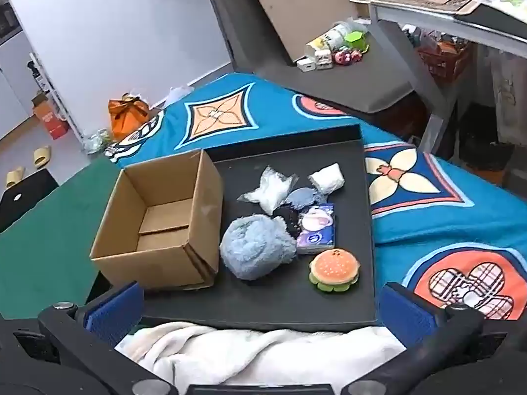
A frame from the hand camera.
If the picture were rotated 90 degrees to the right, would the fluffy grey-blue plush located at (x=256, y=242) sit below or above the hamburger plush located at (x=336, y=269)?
Above.
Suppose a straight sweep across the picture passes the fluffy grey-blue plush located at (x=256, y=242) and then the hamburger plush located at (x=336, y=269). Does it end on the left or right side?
Right.
